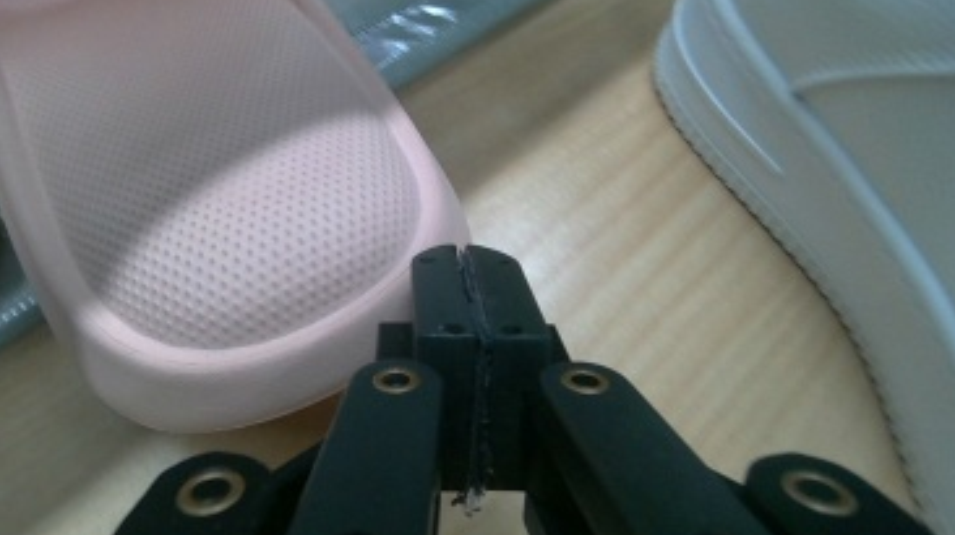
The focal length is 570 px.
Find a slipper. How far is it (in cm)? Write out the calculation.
Location: (225, 194)
Endpoints: (14, 240), (366, 63)
Span in pixels = √((366 − 14)² + (240 − 63)²) = 394 px
True span ≈ 8.2 cm
Depth = focal length × true span / span in pixels = 570 × 8.2 / 394 = 11.9 cm
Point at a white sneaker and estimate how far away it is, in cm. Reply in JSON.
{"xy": [815, 79], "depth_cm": 13.6}
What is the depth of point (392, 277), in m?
0.098
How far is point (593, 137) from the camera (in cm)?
18.2
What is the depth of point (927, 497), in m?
0.131
